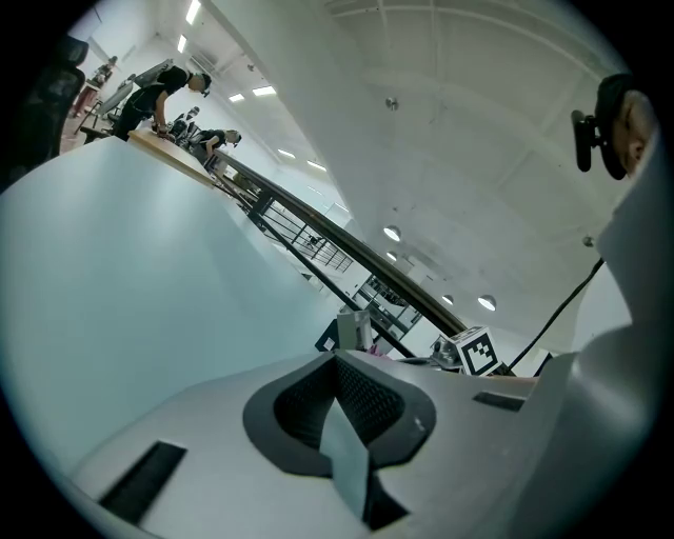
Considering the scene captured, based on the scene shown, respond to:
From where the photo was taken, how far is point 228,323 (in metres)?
0.199

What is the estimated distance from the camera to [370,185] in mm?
4188

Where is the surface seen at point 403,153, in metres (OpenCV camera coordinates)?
(1.394, -2.439, 2.759)

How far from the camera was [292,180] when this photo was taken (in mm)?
6395

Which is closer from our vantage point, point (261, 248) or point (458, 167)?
point (261, 248)

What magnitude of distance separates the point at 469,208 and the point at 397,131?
2216 mm

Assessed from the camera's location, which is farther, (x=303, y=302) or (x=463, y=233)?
(x=463, y=233)

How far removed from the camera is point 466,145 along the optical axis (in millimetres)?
1800

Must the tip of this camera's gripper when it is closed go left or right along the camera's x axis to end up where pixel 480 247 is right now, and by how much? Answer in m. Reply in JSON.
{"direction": "right", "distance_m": 3.684}

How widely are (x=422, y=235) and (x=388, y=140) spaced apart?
3.013m

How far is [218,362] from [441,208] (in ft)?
14.621

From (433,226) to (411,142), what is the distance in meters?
2.396

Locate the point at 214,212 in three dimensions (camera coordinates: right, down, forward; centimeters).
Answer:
(-48.6, -22.6, 51.7)

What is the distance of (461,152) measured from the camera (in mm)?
1949

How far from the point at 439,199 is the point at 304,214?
3.723 metres

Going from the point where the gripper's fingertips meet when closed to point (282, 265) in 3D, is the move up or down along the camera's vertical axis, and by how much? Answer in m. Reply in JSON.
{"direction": "up", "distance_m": 0.066}

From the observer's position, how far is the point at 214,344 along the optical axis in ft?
0.507

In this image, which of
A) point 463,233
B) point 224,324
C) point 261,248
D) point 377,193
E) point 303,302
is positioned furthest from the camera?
point 377,193

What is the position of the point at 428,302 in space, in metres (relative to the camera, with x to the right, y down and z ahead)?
(0.316, 0.117, 0.504)

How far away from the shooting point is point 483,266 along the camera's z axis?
361.2cm

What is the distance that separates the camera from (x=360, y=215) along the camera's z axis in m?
5.618

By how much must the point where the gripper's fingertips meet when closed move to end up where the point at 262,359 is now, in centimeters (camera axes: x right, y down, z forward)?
(-11.2, 7.3, 8.3)

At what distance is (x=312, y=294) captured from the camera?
1.885 feet

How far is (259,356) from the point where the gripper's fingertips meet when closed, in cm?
15.9

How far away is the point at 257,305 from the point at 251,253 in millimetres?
260

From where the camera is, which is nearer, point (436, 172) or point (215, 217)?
point (215, 217)

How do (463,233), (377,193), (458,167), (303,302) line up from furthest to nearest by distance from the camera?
(377,193)
(463,233)
(458,167)
(303,302)
